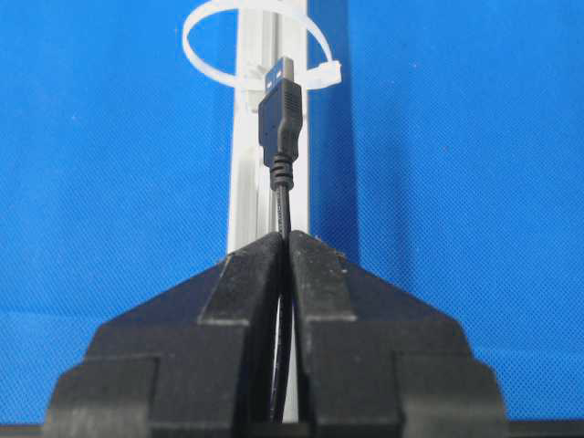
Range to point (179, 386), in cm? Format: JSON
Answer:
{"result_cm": 6.8}
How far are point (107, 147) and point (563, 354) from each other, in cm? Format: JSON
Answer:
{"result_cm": 20.4}
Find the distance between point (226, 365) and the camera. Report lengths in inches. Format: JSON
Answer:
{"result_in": 2.8}
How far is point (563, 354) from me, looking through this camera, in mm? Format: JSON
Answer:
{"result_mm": 224}
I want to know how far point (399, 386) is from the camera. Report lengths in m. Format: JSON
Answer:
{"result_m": 0.069}
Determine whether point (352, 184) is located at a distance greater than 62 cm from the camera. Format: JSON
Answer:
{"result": false}
